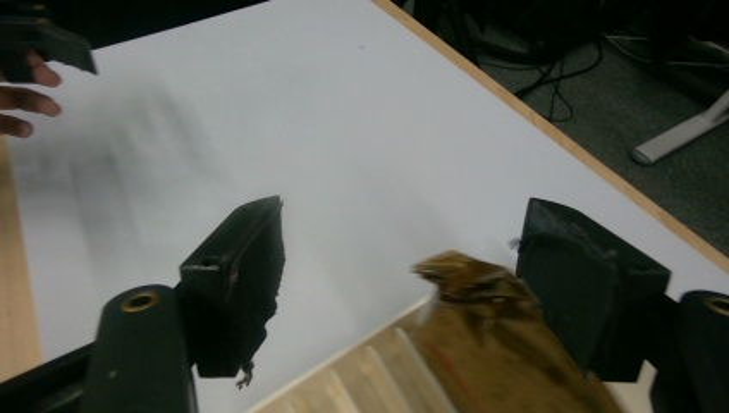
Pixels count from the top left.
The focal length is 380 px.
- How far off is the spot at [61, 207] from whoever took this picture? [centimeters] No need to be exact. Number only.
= 35
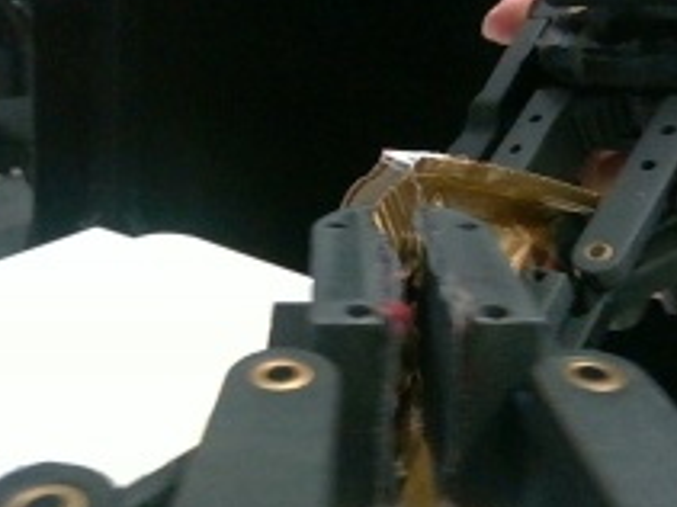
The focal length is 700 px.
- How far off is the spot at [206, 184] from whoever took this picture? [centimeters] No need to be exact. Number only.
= 130
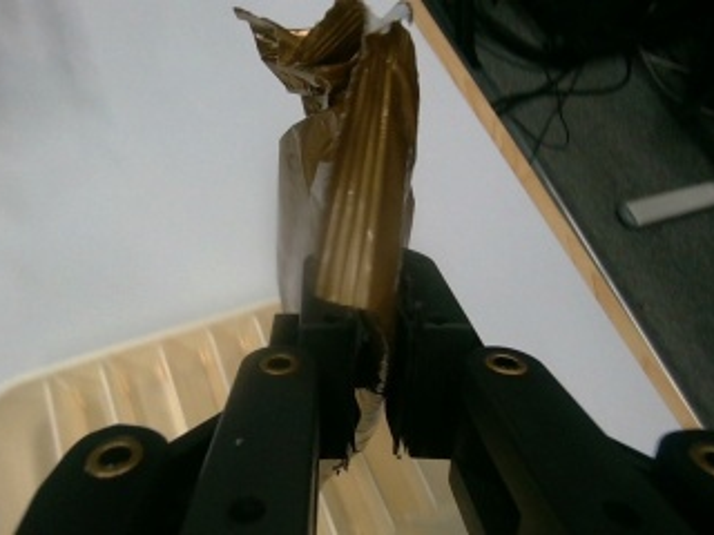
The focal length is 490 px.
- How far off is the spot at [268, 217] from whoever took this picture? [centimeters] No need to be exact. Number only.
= 36
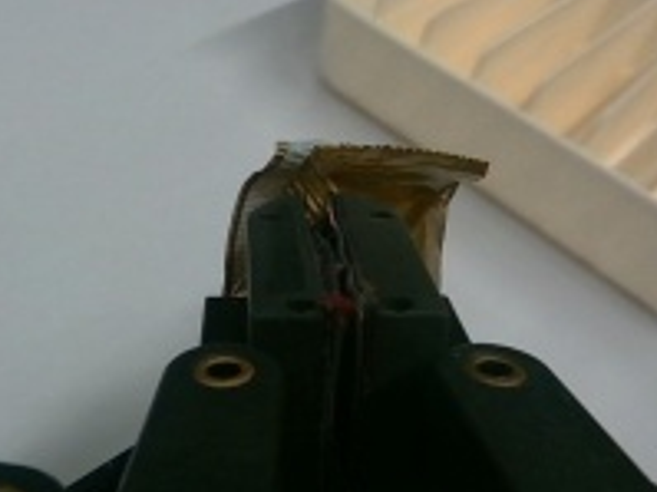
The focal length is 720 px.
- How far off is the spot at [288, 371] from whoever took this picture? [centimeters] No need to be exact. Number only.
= 8
